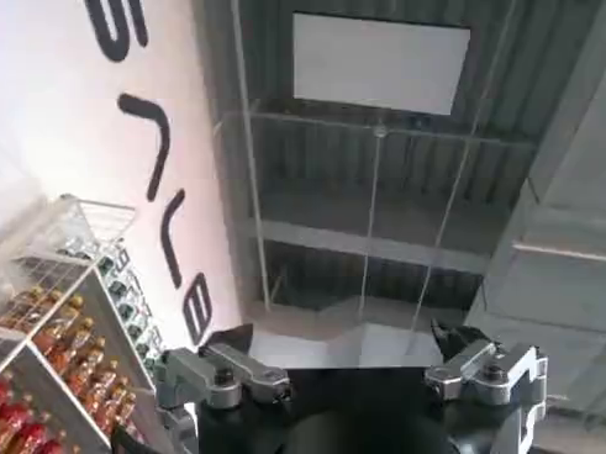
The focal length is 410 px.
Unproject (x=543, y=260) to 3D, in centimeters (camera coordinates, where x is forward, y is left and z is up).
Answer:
(169.5, -104.0, -14.6)

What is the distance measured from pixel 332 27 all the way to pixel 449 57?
1.612ft

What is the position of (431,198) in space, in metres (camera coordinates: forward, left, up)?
(2.584, -0.826, 0.185)

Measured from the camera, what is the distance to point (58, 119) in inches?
40.82

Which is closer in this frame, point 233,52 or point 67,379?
point 67,379

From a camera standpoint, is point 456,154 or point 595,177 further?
point 456,154

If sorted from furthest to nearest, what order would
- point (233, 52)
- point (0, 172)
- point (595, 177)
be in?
point (233, 52) → point (595, 177) → point (0, 172)

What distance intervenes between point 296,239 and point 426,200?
866 mm

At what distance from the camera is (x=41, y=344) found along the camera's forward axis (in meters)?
0.826

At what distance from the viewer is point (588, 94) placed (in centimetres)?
126.7

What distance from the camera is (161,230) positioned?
163.5 centimetres

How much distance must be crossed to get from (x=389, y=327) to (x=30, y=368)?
100.54 inches

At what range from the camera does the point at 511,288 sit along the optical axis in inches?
72.67

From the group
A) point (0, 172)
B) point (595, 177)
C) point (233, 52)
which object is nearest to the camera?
point (0, 172)

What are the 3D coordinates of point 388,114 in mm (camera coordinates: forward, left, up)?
(2233, -471, 619)

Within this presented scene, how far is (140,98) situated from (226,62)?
0.749 meters

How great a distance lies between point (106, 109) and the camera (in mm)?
1204

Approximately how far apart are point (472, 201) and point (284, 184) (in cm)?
120.8

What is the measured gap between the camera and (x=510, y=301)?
1908mm

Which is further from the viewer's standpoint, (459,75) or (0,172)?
(459,75)

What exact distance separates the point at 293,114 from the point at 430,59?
904 millimetres

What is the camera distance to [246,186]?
2.489 m

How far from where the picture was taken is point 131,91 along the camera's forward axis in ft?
4.291
